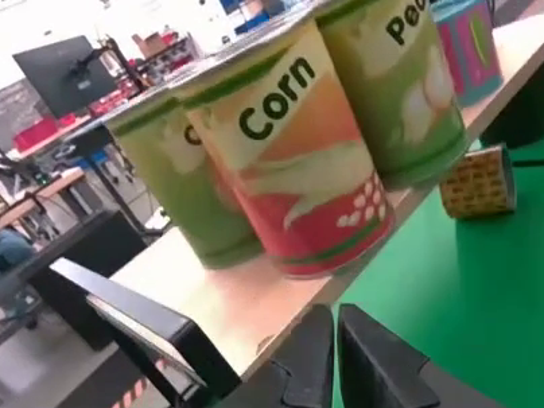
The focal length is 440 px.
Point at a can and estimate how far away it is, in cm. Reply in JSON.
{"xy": [265, 103], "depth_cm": 15.2}
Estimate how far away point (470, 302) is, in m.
0.34
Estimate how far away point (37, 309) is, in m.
2.64
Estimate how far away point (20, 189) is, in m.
2.62
